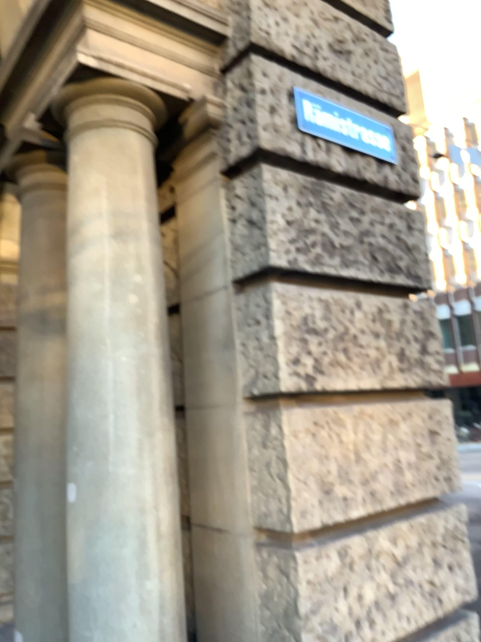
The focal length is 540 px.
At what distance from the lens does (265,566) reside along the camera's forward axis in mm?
2068

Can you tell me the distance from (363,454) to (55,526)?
137cm

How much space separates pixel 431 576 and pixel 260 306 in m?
1.43

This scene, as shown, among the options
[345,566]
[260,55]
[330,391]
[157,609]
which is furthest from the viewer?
[260,55]

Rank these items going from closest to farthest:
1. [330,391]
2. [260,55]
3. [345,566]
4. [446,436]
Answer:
1. [345,566]
2. [330,391]
3. [260,55]
4. [446,436]

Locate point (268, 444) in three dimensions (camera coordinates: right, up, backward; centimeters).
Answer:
(11, -51, -211)

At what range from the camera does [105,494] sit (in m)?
1.88

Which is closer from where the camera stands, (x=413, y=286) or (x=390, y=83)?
(x=413, y=286)

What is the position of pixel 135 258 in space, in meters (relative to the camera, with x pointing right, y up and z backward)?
(-0.40, 0.21, -2.08)

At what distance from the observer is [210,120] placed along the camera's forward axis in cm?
250

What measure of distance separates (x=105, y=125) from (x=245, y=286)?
86 cm

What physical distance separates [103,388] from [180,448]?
666 millimetres

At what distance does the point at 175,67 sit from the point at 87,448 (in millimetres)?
1629

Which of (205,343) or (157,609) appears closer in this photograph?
(157,609)

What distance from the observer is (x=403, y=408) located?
2.52 m

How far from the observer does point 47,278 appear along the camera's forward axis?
2.61 m

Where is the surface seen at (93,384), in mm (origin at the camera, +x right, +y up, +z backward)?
(-524, -248, -1934)

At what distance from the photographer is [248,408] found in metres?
2.22

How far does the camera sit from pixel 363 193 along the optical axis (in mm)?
2664

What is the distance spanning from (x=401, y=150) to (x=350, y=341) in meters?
1.20

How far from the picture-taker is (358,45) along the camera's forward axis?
2895mm

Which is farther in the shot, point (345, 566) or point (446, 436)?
point (446, 436)

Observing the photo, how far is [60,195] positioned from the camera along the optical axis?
268cm
